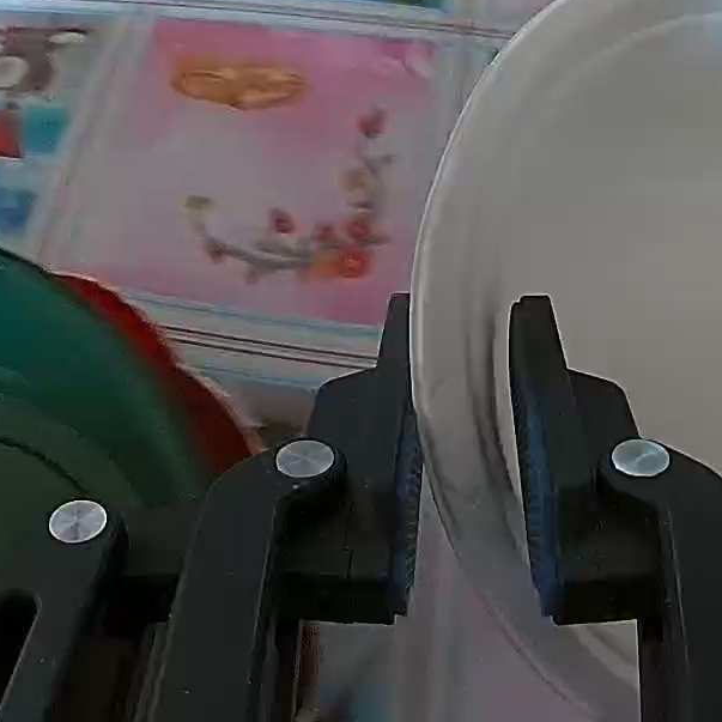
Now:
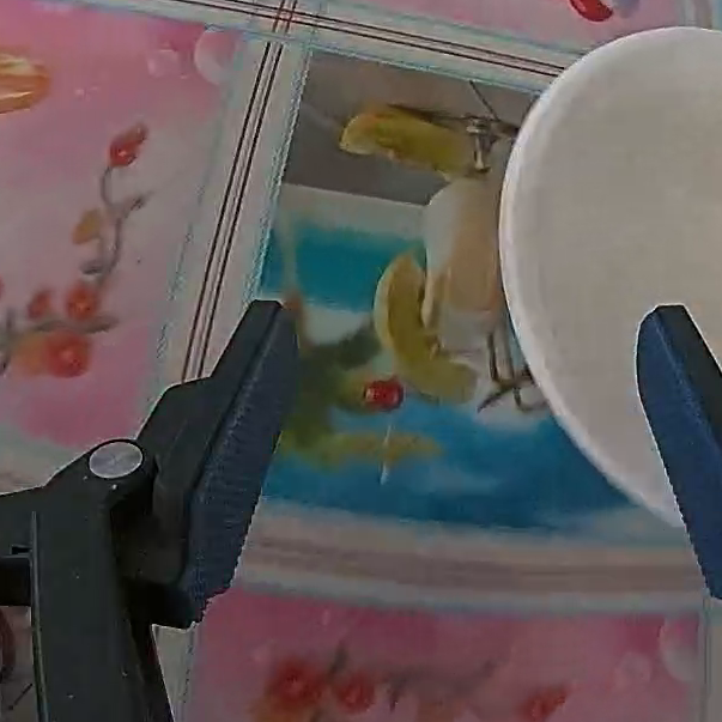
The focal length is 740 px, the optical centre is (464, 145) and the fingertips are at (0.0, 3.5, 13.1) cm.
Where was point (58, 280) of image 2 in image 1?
[337, 215]
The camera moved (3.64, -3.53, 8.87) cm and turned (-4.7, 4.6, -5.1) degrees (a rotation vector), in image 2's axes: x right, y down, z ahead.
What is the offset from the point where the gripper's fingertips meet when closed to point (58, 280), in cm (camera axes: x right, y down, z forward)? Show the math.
Match in image 1: (337, 215)
Lens distortion: too large to triangulate
Depth by eye ~ 16.3 cm
Right of the camera ~ -10.2 cm
Down from the camera ~ 3.4 cm
From the fingertips = (right, down, depth) - fingertips = (-10.2, 3.4, 16.3) - (0.0, 3.5, 13.1) = (-10.2, -0.1, 3.2) cm
Between the fingers? no
